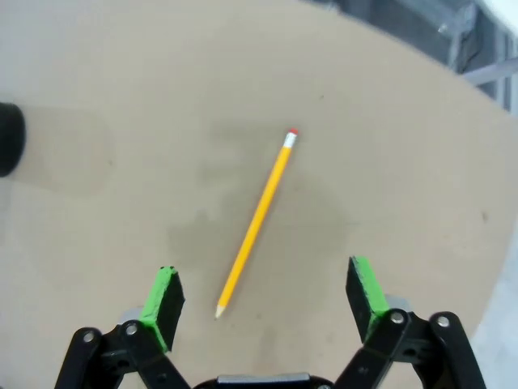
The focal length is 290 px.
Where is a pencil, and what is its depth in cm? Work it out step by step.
Position in the image: (255, 223)
Endpoints: (217, 317), (294, 128)
Size in pixels = √((294 - 217)² + (317 - 128)²) = 204 px
Actual size ≈ 18.7 cm
Distance from the camera = focal length × actual size / size in pixels = 290 × 18.7 / 204 = 26.6 cm
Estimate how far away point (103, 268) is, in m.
0.247
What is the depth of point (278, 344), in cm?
27.3
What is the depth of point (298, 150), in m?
0.253
